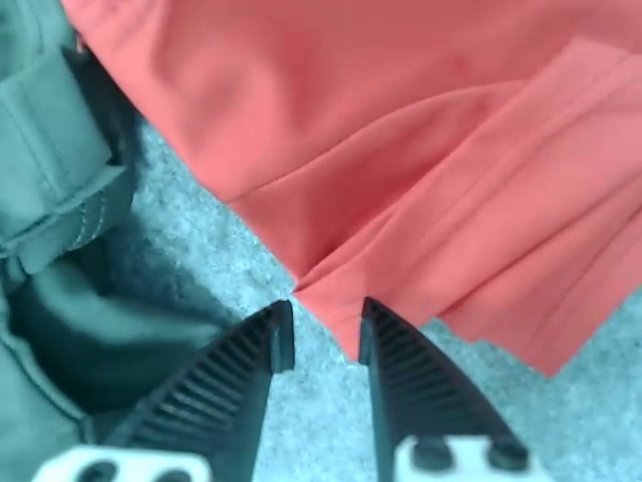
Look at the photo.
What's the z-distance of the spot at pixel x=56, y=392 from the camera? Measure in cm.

Approximately 11.5 centimetres.

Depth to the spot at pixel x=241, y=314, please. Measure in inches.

Approximately 6.4 inches.

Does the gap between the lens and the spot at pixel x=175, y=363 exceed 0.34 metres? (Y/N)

N.

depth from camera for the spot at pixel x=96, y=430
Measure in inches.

Approximately 4.8 inches.

